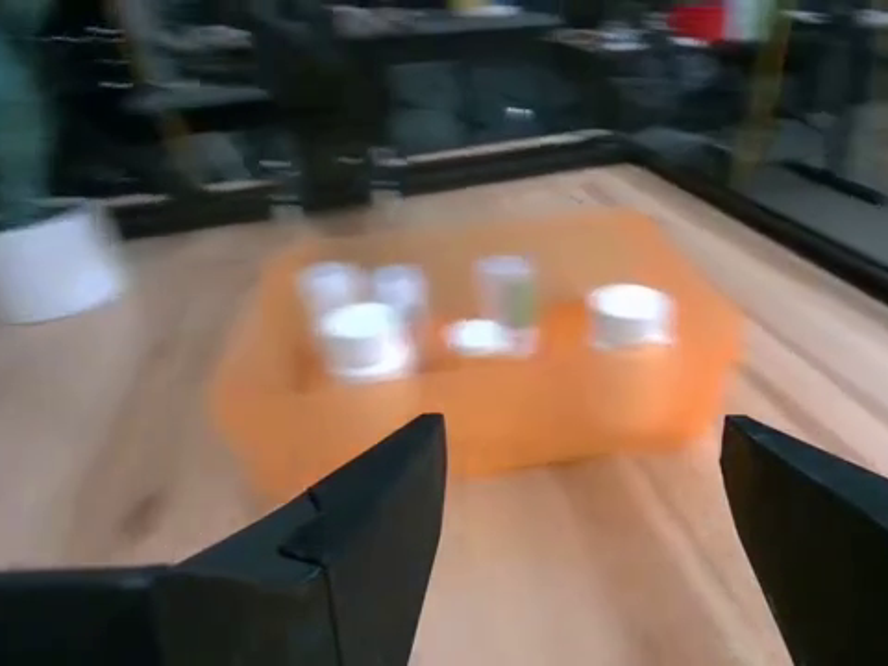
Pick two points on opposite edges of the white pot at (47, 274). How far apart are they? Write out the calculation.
Actual size ≈ 7.3 cm
Opposite edges: (29, 226), (51, 318)
Apparent size = √((51 - 29)² + (318 - 226)²) = 95 px
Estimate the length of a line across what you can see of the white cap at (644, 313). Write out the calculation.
Actual size ≈ 3.9 cm
Opposite edges: (592, 317), (673, 311)
Apparent size = √((673 - 592)² + (317 - 311)²) = 81 px
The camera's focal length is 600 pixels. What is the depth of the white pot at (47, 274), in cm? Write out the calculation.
Depth = focal length · actual size / apparent size = 600 · 7.3 / 95 = 46.1 cm
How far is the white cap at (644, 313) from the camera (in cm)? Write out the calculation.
Depth = focal length · actual size / apparent size = 600 · 3.9 / 81 = 28.9 cm
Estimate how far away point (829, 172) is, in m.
3.279
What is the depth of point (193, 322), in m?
0.462
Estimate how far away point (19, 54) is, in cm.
43.7
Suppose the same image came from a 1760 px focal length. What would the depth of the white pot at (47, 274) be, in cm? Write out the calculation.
Depth = focal length · actual size / apparent size = 1760 · 7.3 / 95 = 135.2 cm
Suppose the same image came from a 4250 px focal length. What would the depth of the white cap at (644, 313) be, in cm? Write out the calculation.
Depth = focal length · actual size / apparent size = 4250 · 3.9 / 81 = 204.6 cm
